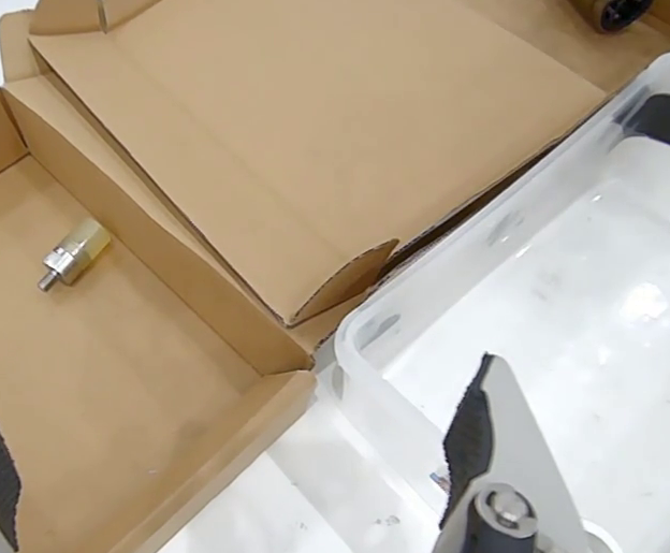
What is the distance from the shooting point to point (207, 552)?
25.9 cm

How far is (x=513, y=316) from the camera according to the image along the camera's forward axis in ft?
1.180

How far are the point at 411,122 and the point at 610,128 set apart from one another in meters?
0.114

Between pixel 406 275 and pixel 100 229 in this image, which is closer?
pixel 406 275

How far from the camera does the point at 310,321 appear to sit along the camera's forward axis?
0.268m

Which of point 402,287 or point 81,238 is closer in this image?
point 402,287

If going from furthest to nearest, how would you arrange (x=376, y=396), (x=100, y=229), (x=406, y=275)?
(x=100, y=229)
(x=406, y=275)
(x=376, y=396)

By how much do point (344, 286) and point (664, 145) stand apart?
26.7 cm

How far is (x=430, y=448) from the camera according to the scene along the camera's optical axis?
229mm

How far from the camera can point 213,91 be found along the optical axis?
1.231 ft

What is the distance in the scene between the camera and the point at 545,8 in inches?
21.00

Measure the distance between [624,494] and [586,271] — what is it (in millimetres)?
144

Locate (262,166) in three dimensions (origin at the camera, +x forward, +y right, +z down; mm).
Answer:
(343, -47, -71)

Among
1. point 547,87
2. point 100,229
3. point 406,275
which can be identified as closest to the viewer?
point 406,275

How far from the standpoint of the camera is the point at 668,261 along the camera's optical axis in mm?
397

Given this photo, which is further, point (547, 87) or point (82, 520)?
point (547, 87)

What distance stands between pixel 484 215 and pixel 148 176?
188 mm

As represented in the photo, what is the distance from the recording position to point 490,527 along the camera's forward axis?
0.277 feet

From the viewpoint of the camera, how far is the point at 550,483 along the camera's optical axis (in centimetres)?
9.9

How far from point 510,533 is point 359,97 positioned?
1.091 feet

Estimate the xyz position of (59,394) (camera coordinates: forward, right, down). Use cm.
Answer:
(29.4, -17.2, 7.4)

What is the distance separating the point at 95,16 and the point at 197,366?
0.294 m

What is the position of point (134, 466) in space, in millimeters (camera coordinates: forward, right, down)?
(279, -115, 112)
